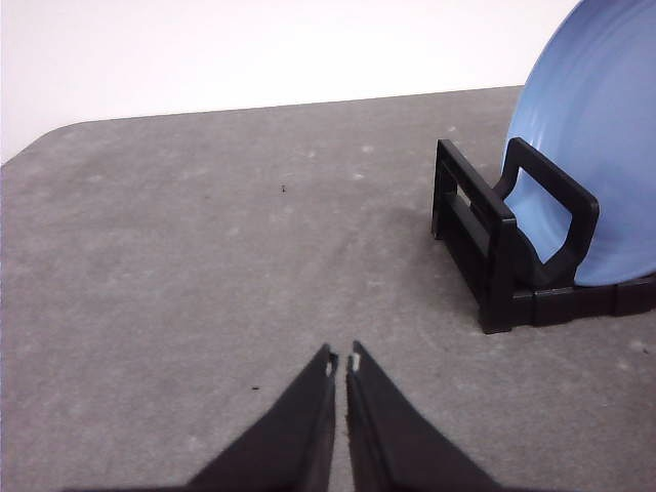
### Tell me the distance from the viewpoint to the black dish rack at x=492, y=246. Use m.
0.258 m

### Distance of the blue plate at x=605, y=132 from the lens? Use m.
0.313 m

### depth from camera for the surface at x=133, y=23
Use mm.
635 mm

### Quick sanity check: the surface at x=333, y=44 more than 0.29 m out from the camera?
yes

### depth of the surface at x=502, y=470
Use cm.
21.1 cm

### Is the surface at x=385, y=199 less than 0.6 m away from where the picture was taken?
yes

